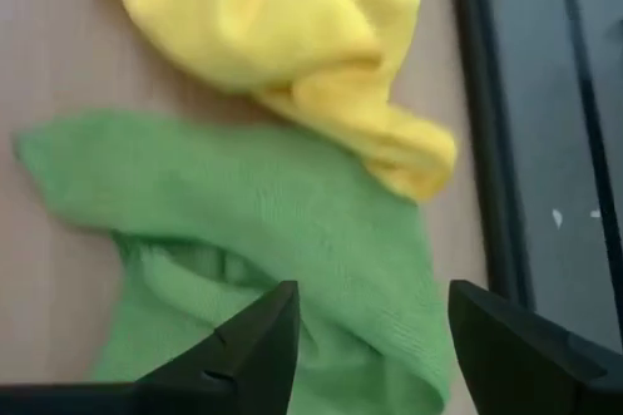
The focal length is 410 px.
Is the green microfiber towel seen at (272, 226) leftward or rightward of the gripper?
Left

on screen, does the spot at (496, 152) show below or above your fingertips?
Above

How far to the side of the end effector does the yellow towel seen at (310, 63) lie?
Left: 0.022 meters

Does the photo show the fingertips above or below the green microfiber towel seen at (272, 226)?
Below

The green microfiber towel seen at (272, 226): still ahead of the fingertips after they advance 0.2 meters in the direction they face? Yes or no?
No

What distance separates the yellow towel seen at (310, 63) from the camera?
0.179 meters

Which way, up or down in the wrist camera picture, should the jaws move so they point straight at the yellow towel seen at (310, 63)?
Up

